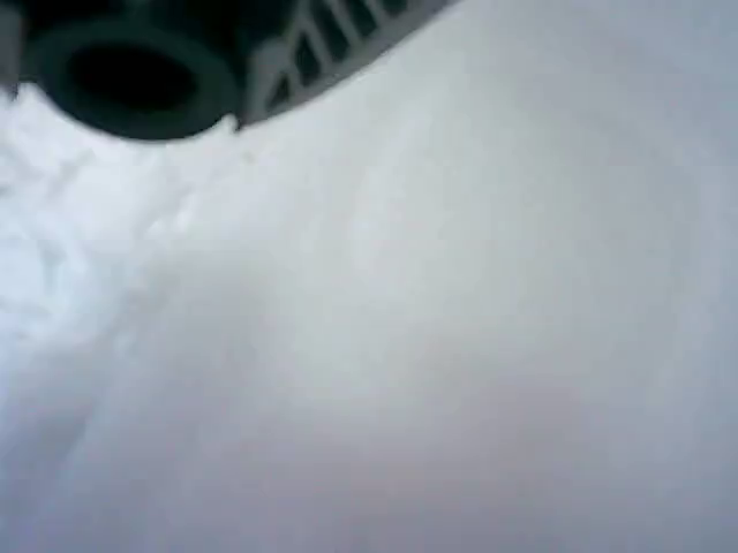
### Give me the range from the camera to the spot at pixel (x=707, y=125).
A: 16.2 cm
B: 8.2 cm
A

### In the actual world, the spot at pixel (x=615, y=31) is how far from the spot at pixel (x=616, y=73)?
1.1 cm.

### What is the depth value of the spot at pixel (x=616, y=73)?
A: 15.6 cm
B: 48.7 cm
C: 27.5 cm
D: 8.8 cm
A

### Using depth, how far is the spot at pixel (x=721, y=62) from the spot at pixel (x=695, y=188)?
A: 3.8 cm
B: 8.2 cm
A

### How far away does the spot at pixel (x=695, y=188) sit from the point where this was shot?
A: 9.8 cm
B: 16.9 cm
B

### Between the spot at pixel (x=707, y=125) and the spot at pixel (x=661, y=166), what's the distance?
1.8 cm.

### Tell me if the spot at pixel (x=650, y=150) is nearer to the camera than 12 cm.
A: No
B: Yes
A

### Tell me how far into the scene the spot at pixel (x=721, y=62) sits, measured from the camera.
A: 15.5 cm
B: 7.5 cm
A

